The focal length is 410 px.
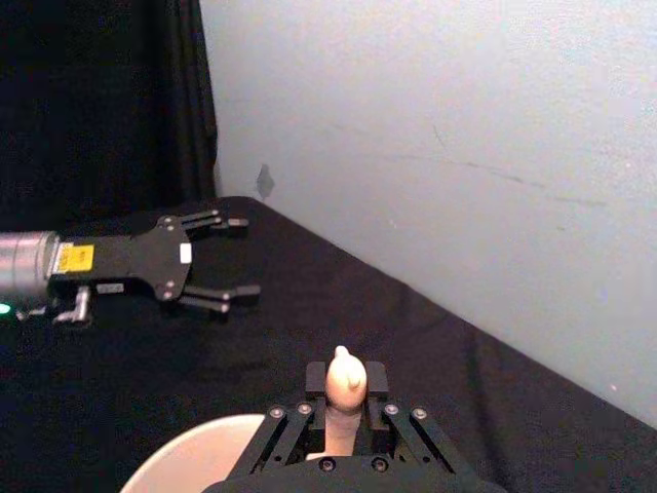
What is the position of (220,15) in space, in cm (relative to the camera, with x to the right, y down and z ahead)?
(-19.8, -43.1, 74.8)

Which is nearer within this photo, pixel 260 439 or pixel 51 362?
pixel 260 439

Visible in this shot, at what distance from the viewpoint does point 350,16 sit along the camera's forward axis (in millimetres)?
499

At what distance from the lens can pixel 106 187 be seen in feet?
2.820

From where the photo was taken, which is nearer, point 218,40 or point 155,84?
point 218,40

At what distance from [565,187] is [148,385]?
0.414 meters

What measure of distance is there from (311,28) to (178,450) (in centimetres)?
53.9

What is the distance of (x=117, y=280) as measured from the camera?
0.297 metres

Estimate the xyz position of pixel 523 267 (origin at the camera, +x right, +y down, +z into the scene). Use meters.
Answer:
(0.198, 0.021, 0.404)

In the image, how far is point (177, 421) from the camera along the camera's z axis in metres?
0.332

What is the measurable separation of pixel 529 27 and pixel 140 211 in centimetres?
84.2

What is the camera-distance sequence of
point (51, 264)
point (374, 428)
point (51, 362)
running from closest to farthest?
point (374, 428) < point (51, 264) < point (51, 362)

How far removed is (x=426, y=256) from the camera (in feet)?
1.648

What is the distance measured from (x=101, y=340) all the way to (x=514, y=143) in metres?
0.458

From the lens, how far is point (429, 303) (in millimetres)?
499

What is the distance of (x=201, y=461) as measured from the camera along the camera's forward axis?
0.811ft

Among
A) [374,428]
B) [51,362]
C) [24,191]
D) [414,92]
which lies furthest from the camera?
[24,191]

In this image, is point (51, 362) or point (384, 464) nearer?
point (384, 464)

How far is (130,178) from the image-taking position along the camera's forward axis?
2.895 feet

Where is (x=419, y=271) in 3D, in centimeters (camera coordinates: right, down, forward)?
(11.9, 3.2, 51.9)

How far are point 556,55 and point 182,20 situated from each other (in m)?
0.723

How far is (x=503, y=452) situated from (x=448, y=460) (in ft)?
0.806

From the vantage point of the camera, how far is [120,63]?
78.7cm
